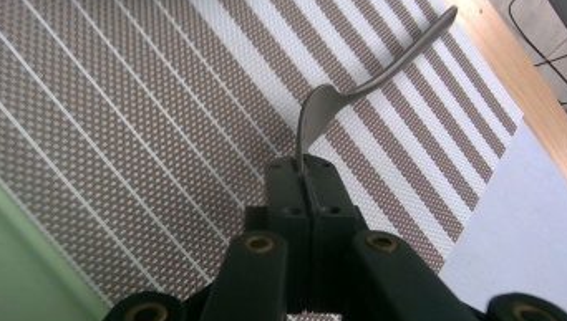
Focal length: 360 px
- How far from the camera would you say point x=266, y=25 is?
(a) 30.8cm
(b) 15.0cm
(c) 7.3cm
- b
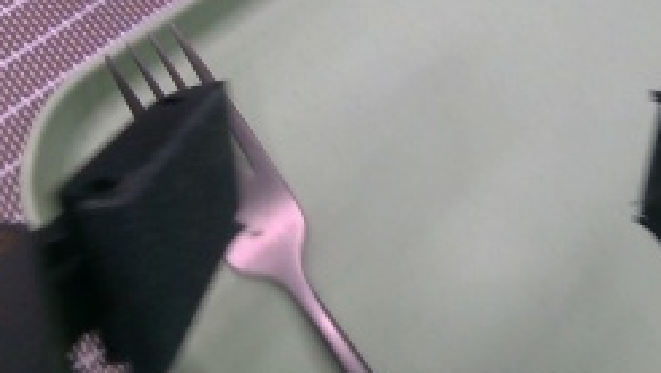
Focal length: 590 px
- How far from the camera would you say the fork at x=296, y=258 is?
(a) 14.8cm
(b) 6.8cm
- a
